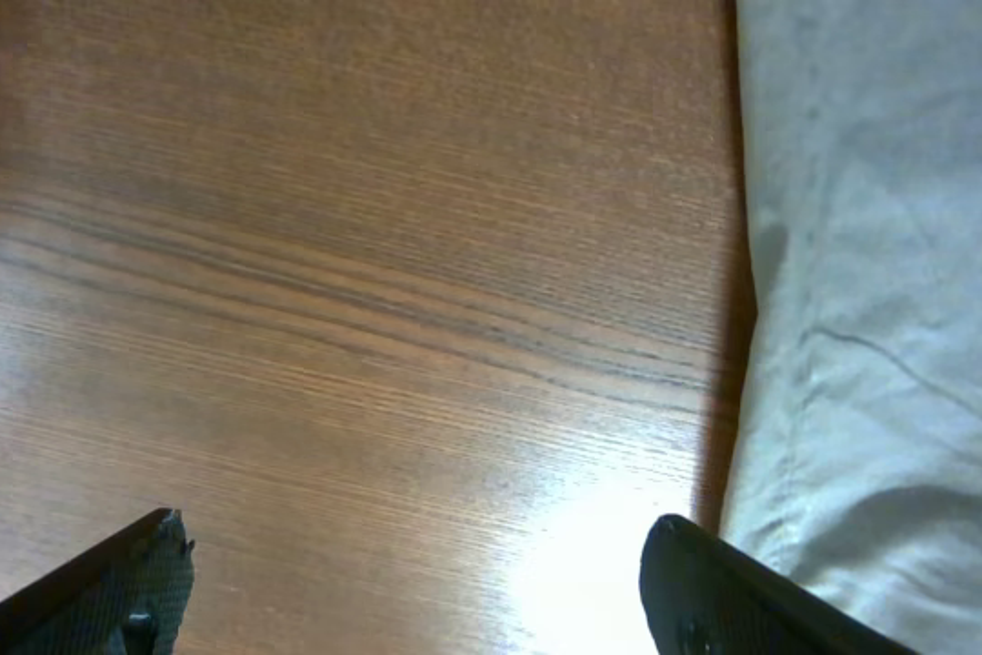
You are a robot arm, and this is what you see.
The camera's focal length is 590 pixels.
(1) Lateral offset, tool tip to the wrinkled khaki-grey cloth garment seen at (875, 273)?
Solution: right by 17.2 cm
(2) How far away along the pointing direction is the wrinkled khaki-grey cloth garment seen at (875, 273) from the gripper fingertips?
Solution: ~13.7 cm
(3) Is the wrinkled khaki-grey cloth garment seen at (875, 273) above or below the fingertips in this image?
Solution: above
